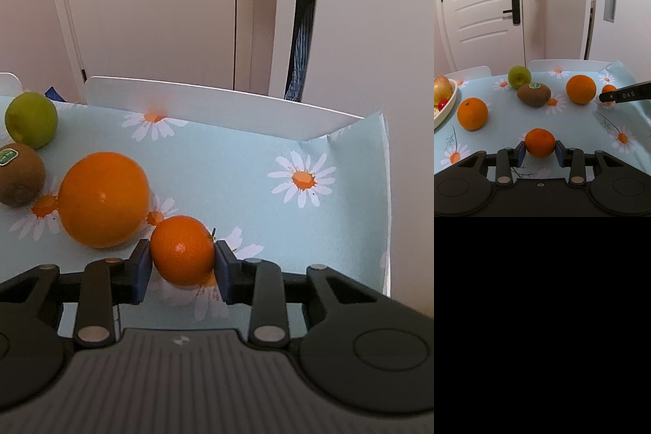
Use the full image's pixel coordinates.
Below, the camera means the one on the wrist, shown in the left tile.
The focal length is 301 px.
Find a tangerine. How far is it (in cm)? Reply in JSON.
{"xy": [182, 251], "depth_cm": 12.5}
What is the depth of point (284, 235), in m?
0.185
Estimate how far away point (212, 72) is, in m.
1.180
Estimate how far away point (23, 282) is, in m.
0.077
